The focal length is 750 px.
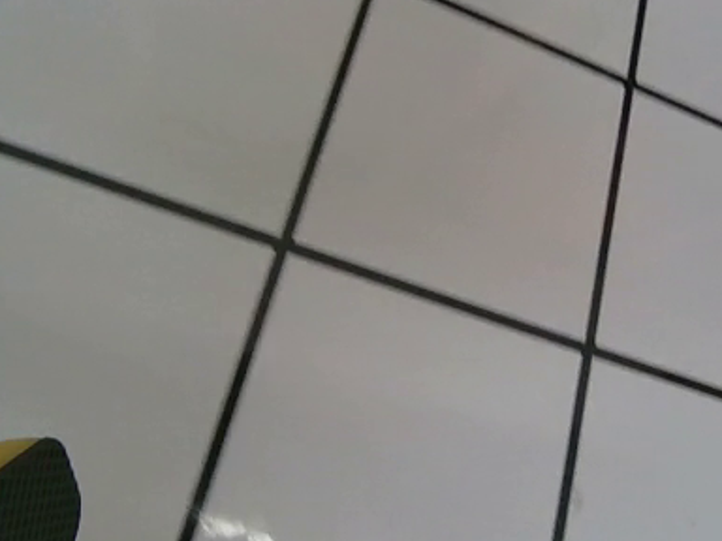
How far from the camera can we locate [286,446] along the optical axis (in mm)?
201

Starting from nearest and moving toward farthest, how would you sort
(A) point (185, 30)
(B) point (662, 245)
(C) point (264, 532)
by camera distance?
(C) point (264, 532) < (A) point (185, 30) < (B) point (662, 245)

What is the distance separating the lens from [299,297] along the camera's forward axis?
21.1 centimetres

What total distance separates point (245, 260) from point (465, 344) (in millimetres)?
68

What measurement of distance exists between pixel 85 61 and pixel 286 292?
8.6 cm

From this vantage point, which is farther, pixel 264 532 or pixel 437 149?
pixel 437 149

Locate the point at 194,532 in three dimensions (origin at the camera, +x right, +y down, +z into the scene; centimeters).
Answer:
(-4.0, 6.4, 19.1)

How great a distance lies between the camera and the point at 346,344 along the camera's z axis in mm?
211

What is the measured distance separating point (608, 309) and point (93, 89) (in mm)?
168

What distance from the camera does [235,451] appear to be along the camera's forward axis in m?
0.20

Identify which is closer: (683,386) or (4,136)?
(4,136)

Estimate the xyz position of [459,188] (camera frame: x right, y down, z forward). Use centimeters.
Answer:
(3.1, -2.6, 23.1)

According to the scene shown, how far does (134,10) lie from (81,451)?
0.402 ft

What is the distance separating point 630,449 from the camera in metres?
0.23

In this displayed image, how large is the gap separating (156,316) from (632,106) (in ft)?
0.57

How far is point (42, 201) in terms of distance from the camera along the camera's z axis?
0.653 ft

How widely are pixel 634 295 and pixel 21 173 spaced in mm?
185

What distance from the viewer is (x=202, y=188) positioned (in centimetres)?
21.1

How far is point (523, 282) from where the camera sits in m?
0.23

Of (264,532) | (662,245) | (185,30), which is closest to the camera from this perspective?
(264,532)

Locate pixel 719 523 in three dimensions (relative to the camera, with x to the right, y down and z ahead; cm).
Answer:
(11.1, 7.9, 22.9)

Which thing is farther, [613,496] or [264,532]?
[613,496]

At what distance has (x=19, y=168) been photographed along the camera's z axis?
0.655ft
